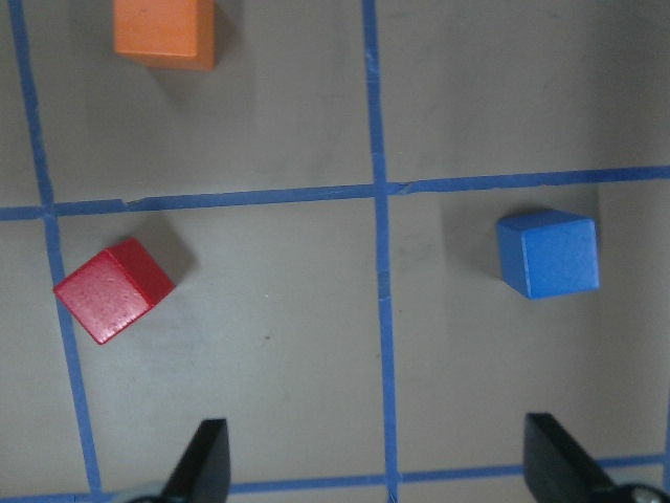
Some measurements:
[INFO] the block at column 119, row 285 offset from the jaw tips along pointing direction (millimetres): 164
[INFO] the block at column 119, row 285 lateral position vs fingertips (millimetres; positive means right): -156
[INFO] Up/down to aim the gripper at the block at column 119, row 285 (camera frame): up
